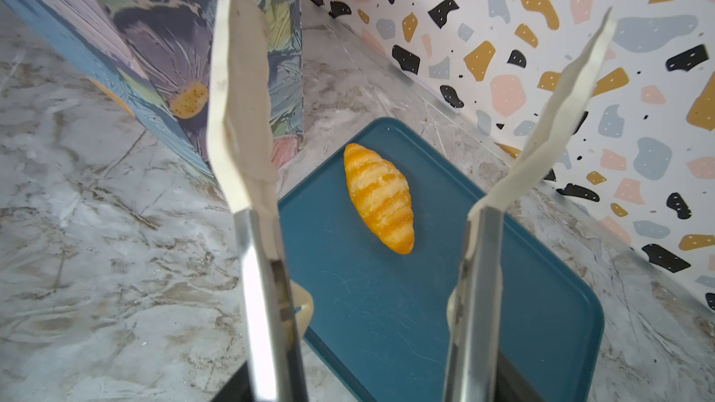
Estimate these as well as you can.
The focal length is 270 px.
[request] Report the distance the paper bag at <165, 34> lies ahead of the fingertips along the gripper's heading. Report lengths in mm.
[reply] 108
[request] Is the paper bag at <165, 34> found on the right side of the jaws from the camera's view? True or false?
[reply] False
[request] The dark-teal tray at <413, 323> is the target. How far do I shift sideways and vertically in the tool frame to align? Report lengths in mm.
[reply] right: 42 / down: 162
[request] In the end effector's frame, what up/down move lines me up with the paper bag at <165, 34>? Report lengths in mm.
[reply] up: 92
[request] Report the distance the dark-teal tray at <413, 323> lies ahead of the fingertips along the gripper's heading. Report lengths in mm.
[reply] 132
